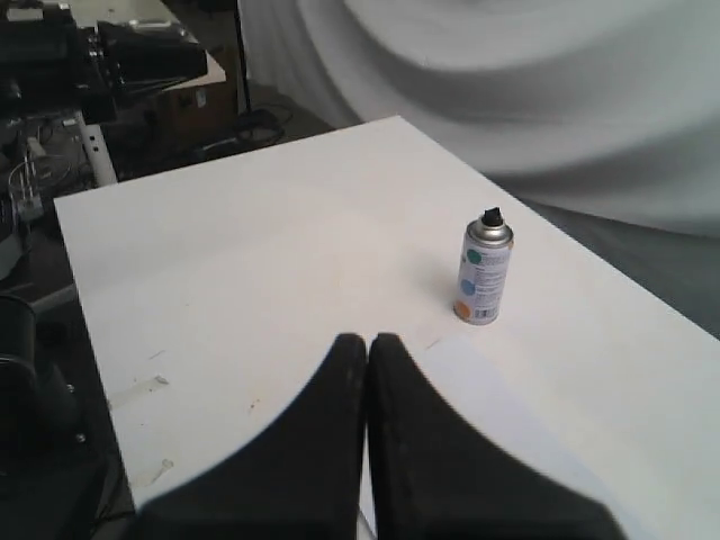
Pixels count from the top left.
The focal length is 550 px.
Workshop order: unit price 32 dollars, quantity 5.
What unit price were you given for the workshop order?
32 dollars

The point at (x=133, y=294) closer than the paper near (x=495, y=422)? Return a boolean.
False

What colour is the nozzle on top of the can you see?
The nozzle is black.

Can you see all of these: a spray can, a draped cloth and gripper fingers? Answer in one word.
Yes

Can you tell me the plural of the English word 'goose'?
Geese

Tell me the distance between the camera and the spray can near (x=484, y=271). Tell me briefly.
The spray can near (x=484, y=271) sits 69.4 cm from the camera.

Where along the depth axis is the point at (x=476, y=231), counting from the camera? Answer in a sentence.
In camera coordinates, the point at (x=476, y=231) has a depth of 69.0 cm.

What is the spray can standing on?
The spray can is standing on the table.

